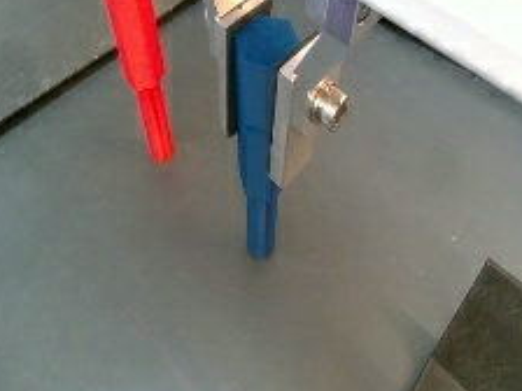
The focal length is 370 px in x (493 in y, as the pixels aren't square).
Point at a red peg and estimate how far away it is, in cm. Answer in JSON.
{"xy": [136, 43], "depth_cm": 18.5}
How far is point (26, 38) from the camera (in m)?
0.26
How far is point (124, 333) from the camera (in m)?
0.18
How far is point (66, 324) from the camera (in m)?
0.19
